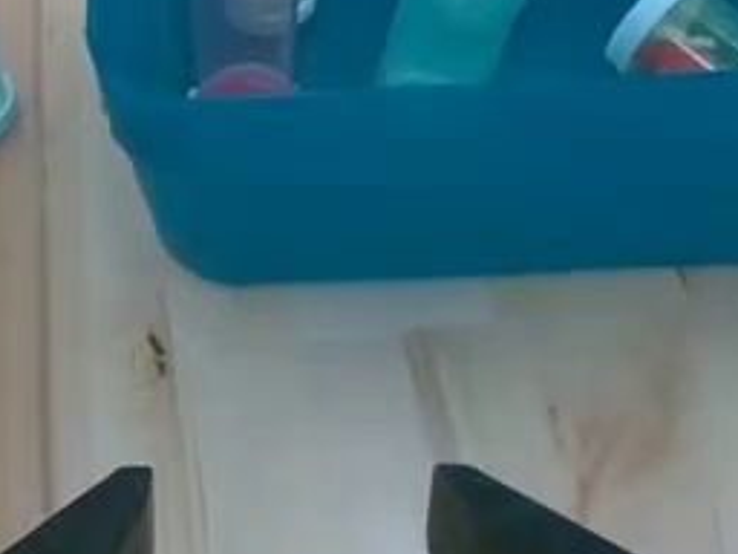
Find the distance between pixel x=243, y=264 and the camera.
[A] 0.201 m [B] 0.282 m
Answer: A
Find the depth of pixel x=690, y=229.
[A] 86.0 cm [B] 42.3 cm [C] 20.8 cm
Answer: C
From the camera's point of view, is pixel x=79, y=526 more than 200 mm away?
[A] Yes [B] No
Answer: B
